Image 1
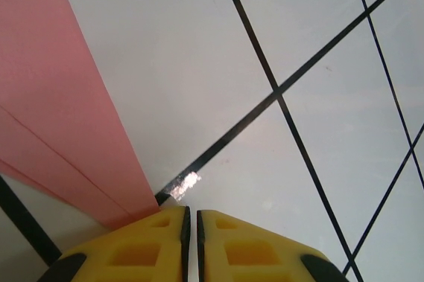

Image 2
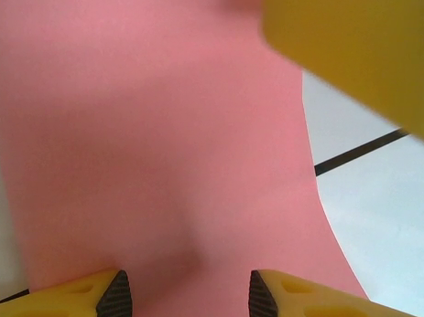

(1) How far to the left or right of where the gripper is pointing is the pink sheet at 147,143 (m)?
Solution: From here, 0.010m to the left.
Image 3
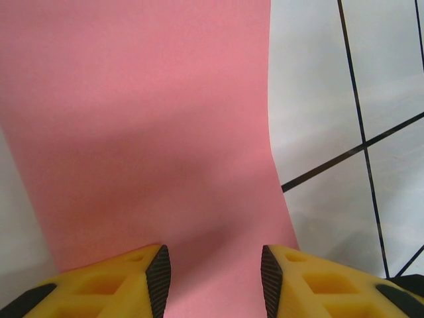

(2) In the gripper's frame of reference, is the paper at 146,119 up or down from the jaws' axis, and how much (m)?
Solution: Estimate: 0.044m up.
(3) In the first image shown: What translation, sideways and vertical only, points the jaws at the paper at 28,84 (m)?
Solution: Go 0.042m to the left and 0.046m up.
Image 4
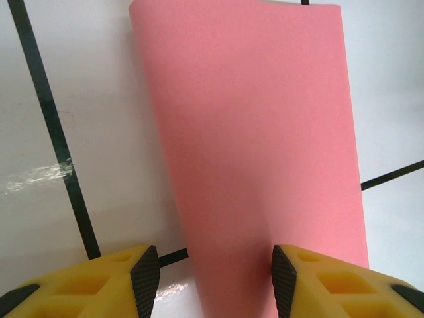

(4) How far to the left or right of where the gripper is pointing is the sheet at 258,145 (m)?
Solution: Probably 0.015m to the right.
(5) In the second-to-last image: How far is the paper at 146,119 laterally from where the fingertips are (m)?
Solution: Just about 0.024m to the left.
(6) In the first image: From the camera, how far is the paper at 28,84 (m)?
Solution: Its depth is about 0.074m.
